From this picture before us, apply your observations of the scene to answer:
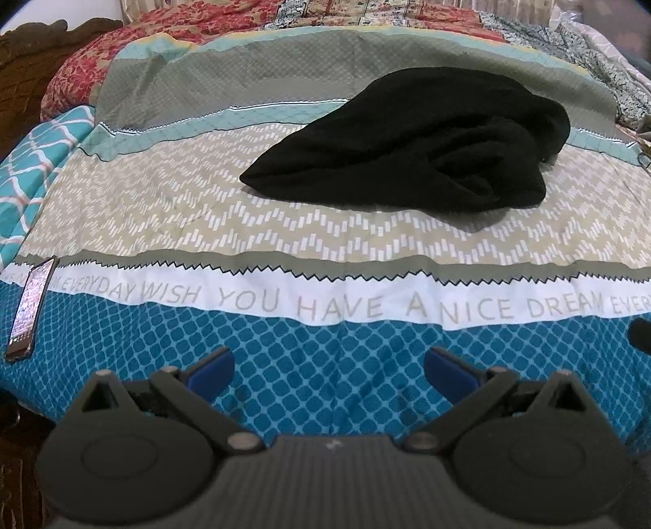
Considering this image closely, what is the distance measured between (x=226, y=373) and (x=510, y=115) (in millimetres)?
344

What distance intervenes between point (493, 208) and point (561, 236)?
0.259 ft

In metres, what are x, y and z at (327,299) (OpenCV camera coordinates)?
(-0.004, 0.013, 0.225)

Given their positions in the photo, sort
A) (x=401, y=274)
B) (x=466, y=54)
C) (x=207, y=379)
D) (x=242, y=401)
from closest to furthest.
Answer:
(x=207, y=379), (x=242, y=401), (x=401, y=274), (x=466, y=54)

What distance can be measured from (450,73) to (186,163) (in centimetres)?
36.6

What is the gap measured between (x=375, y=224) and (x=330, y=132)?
12.0cm

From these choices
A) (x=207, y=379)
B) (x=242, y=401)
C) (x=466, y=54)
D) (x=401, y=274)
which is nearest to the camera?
(x=207, y=379)

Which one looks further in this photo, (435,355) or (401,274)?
(401,274)

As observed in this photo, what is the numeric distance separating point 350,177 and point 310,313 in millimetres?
142

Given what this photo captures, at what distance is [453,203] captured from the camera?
9.94 inches

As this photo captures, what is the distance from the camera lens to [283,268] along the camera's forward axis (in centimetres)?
24.4

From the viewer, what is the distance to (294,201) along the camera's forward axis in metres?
0.295

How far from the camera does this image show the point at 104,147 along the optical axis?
48.1 cm

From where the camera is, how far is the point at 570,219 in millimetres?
250

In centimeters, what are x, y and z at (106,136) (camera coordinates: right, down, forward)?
(-51.2, -33.0, 48.9)

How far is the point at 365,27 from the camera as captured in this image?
496mm

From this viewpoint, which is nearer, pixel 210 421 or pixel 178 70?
pixel 210 421

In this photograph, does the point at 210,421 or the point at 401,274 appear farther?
the point at 401,274

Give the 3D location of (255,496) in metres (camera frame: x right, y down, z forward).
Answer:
(-0.014, 0.038, 0.043)

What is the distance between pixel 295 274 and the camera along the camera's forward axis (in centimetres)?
24.1

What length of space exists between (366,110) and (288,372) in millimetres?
280

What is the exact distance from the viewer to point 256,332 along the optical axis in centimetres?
21.0

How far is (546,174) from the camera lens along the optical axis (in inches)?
11.98
